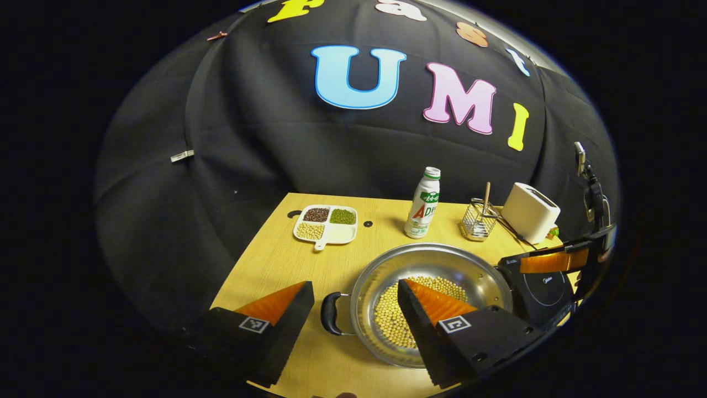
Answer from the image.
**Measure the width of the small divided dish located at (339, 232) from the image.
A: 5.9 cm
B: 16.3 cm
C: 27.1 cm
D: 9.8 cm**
B

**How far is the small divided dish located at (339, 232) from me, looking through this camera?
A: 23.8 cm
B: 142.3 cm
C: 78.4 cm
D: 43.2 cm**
D

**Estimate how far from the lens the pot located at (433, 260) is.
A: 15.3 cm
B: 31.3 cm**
B

